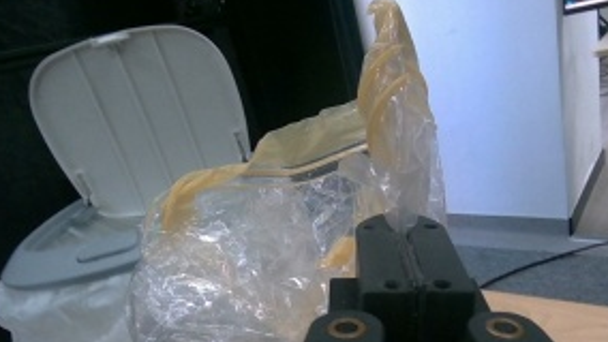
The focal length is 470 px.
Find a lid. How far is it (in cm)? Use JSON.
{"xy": [135, 99], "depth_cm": 39.3}
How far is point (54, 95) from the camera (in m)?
0.385
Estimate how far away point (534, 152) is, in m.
1.703
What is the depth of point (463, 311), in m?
0.080
